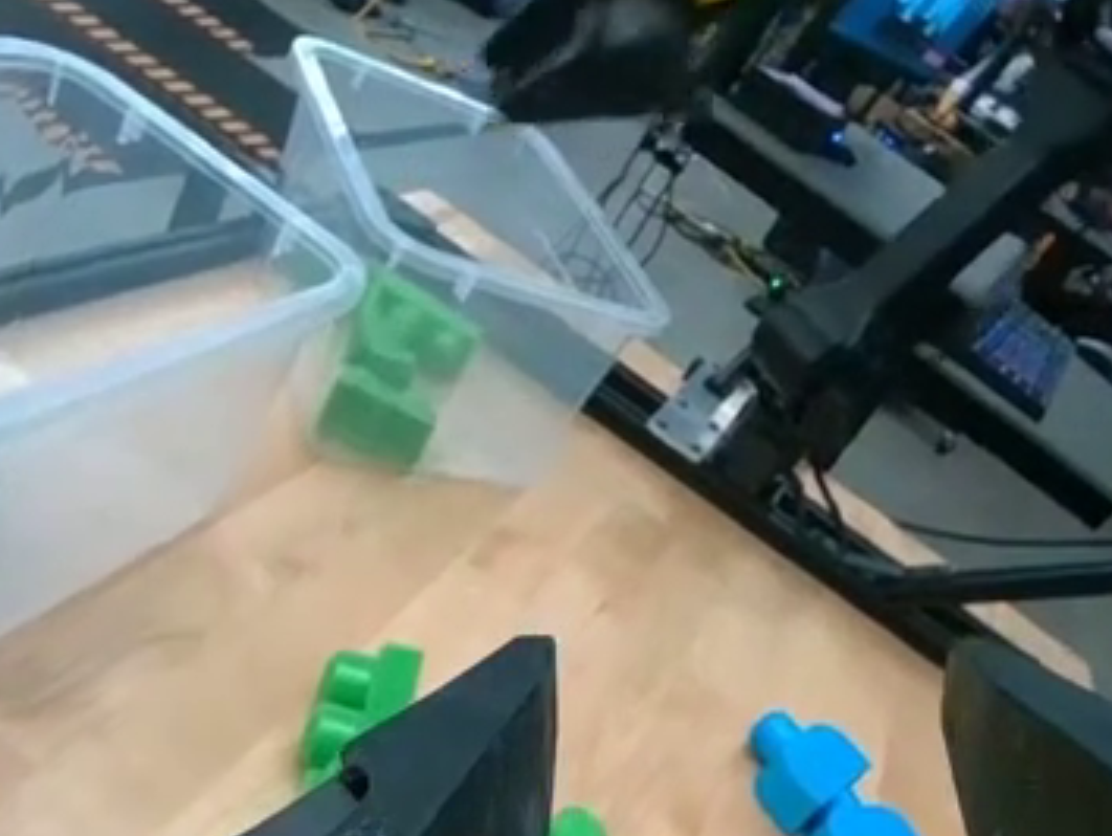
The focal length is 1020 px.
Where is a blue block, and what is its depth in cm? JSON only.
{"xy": [815, 765], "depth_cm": 55.8}
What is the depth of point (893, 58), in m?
1.38
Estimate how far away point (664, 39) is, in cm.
46.1
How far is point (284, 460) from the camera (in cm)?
56.8
